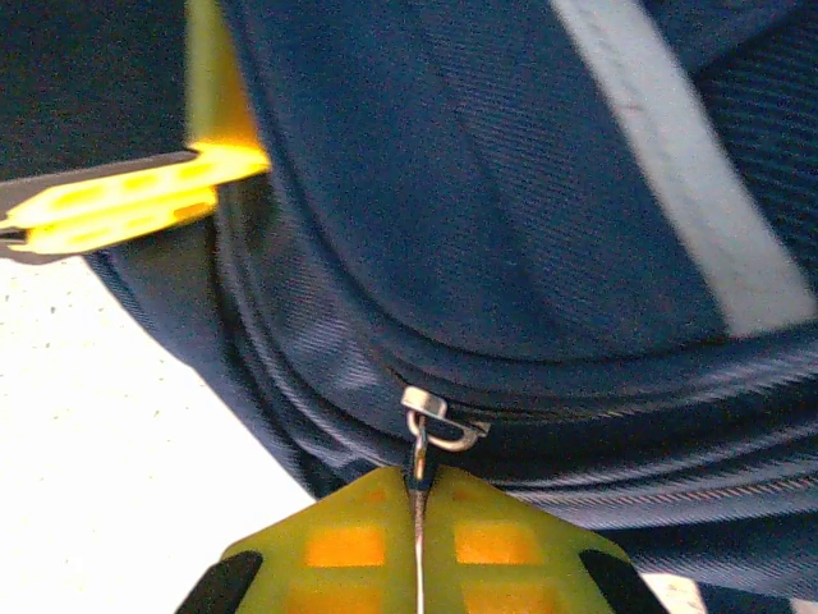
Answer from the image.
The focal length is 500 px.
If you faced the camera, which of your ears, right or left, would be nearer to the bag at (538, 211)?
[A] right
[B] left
[B]
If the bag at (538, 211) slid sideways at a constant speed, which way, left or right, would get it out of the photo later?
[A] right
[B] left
[B]
